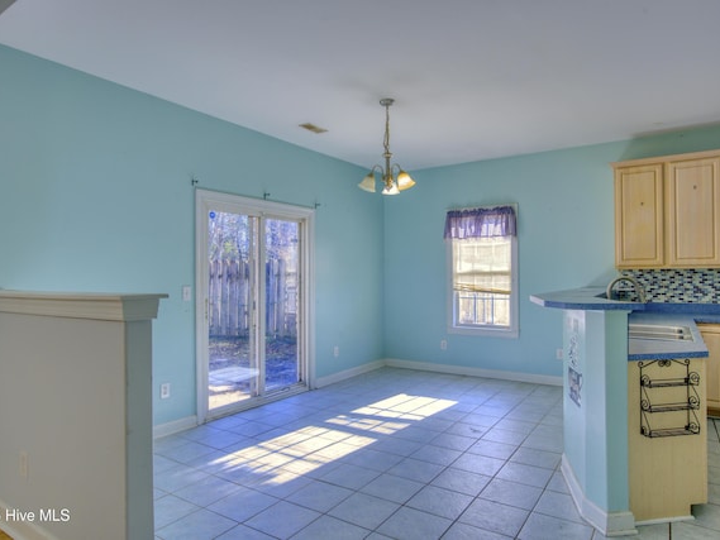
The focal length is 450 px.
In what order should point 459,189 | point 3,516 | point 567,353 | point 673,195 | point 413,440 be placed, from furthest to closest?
point 459,189
point 673,195
point 413,440
point 567,353
point 3,516

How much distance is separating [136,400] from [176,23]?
211 centimetres

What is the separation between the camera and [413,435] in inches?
148

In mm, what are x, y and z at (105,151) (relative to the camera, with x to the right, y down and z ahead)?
(-1900, -888, 3384)

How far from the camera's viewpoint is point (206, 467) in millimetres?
3155

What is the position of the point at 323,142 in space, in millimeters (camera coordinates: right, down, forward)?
(-406, -1412, 5011)

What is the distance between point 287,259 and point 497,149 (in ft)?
9.09

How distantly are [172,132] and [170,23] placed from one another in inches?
53.0

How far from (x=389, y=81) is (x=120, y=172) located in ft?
7.10

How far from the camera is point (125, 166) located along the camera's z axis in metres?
3.51

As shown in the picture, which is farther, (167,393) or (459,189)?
(459,189)

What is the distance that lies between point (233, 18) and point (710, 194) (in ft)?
14.4

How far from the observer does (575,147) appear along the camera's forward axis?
521 cm

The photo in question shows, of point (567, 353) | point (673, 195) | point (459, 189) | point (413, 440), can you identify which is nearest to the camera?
point (567, 353)

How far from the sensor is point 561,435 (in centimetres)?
372

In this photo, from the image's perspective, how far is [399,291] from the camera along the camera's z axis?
647cm

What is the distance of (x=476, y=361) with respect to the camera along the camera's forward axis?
5858 mm

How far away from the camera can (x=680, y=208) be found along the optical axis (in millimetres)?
4364

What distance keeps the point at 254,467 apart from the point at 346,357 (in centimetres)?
275

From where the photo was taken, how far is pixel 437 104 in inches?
153

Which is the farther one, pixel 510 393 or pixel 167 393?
pixel 510 393

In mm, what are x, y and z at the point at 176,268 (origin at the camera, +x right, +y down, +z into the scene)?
(-1569, -10, 3875)

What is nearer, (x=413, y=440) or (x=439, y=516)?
(x=439, y=516)
